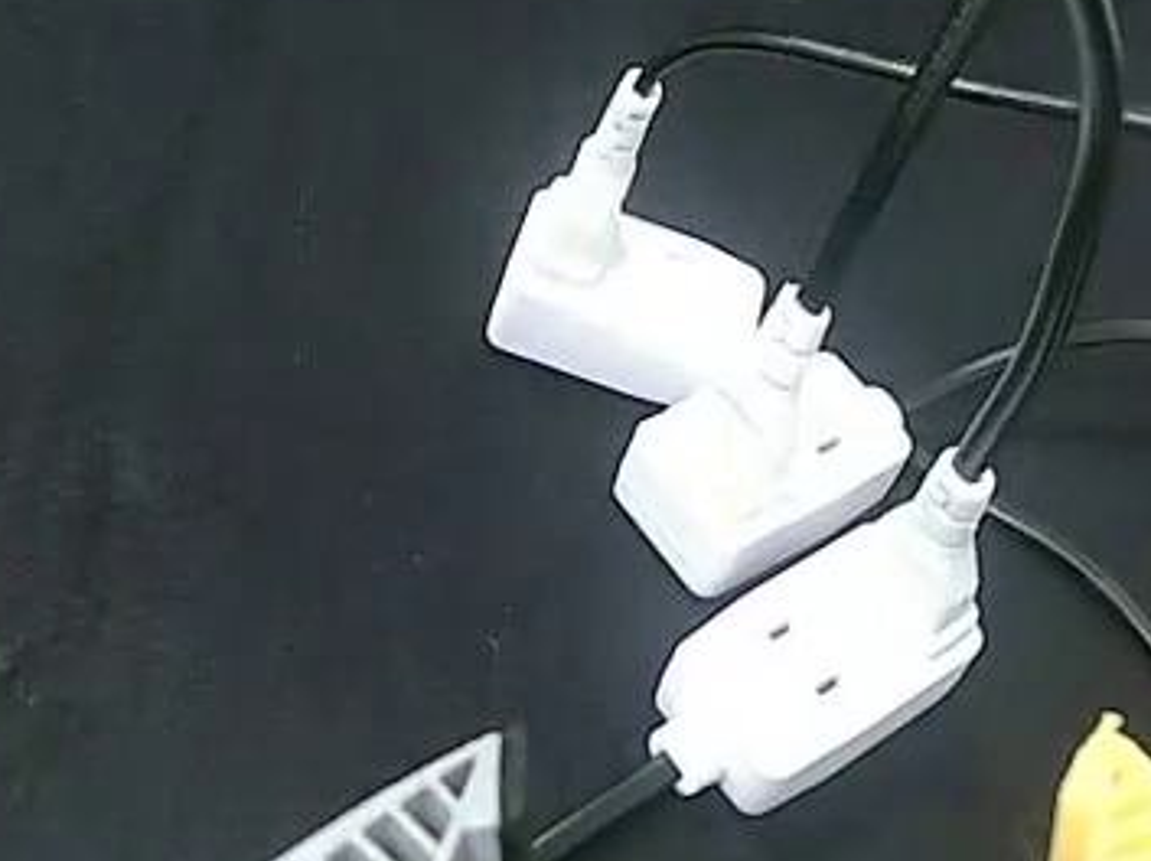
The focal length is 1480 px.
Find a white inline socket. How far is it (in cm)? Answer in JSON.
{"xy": [738, 477], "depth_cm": 25.0}
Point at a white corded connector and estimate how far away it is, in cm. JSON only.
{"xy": [862, 637], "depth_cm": 23.5}
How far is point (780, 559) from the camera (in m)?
0.261
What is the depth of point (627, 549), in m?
0.261
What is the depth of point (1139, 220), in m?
0.345
